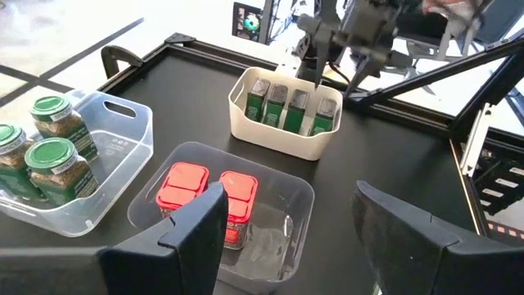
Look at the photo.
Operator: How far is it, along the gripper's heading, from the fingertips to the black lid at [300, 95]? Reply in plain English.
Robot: The gripper's remaining advance to be level with the black lid at [300, 95] is 39 cm.
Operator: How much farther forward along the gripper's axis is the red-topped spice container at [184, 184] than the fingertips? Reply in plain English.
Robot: The forward distance from the fingertips along the gripper's pointing direction to the red-topped spice container at [184, 184] is 18 cm.
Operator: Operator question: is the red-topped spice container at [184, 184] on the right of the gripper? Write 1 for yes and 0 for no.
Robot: 0
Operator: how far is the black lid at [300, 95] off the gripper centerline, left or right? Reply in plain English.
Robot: Relative to the jaws, the side-to-side position of the black lid at [300, 95] is 5 cm to the right.
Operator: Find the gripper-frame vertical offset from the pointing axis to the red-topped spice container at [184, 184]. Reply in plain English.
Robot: In the gripper frame, the vertical correction needed to align with the red-topped spice container at [184, 184] is 9 cm down.
